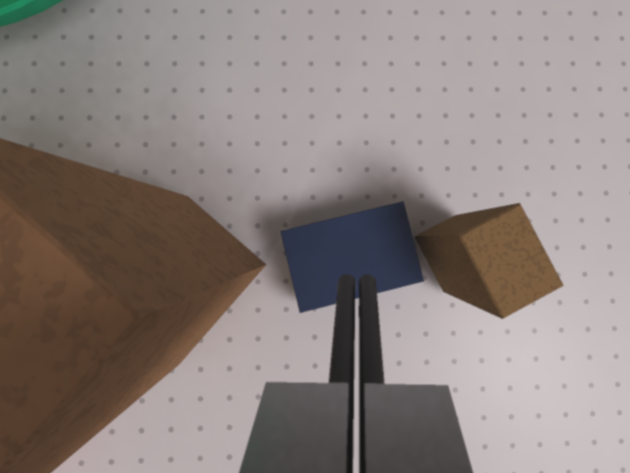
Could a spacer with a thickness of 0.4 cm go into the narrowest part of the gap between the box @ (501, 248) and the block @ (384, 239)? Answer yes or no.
yes
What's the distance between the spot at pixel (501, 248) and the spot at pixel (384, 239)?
6.4 cm
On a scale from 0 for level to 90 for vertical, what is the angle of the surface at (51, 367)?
0°
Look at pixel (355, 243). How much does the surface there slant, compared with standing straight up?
90°
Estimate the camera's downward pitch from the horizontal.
88°
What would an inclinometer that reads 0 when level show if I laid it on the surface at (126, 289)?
90°
